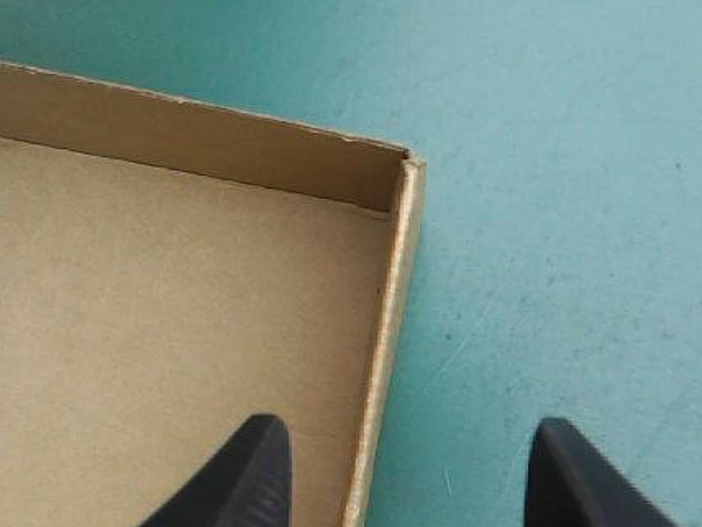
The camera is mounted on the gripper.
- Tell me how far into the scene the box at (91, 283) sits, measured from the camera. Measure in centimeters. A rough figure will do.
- 34cm.
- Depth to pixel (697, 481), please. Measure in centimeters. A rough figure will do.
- 31cm.
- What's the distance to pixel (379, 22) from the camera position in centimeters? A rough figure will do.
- 35cm.
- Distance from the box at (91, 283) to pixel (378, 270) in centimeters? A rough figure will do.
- 12cm.
